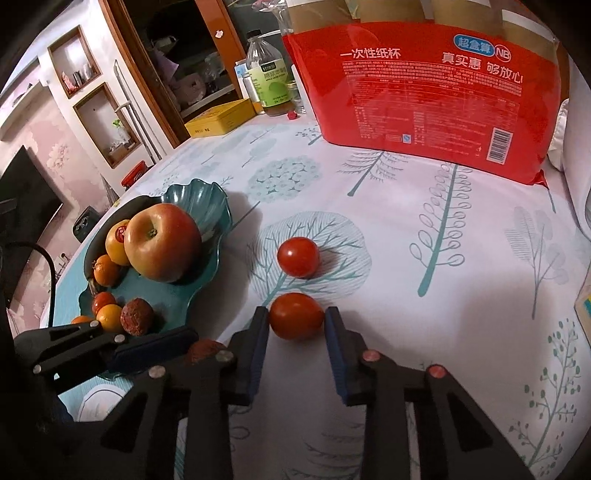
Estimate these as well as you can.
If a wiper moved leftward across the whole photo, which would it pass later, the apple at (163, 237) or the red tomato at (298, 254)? the apple
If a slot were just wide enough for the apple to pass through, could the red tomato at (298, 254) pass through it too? yes
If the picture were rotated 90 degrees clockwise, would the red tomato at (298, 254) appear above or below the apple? below
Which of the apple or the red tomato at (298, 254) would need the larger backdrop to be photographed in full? the apple
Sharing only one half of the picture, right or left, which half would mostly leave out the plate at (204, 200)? right
